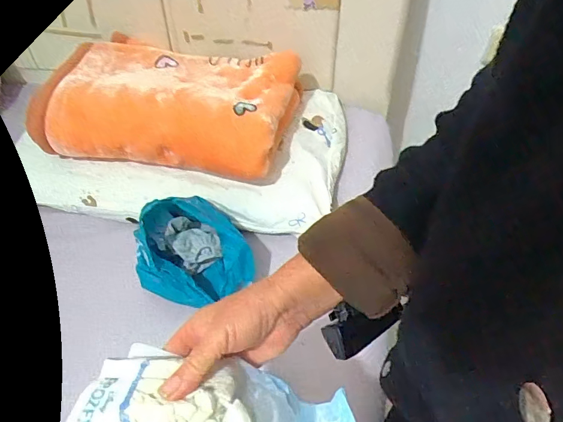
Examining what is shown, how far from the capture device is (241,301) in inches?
13.37

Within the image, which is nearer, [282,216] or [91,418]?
[91,418]

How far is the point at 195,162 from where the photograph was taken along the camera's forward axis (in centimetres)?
77.0

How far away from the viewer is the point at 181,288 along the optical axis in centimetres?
71.0

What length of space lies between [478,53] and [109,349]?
1111 mm

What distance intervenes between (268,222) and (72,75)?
1.518 ft

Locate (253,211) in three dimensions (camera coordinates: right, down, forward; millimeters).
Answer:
(-53, 2, 798)

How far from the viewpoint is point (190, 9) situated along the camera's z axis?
1.021 meters

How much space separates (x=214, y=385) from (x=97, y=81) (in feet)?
2.184

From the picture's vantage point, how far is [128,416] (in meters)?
0.293

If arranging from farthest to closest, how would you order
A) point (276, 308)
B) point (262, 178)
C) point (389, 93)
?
point (389, 93)
point (262, 178)
point (276, 308)

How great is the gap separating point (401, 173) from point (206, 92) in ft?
1.582

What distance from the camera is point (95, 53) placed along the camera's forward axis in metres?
0.837

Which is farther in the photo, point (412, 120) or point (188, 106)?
point (412, 120)

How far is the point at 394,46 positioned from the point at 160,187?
0.589 m

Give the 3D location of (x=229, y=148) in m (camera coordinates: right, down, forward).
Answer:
(-0.089, -0.108, 0.737)

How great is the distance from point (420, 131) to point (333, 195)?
1.428ft

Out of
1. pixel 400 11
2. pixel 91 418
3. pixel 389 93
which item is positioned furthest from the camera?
pixel 389 93

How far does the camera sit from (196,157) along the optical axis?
2.496 ft

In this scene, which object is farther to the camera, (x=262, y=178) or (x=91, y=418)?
(x=262, y=178)

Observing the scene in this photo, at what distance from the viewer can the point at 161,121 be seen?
2.346 feet

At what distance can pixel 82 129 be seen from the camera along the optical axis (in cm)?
75.0

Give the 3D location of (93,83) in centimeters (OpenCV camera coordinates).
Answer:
(-35.2, -24.0, 80.1)
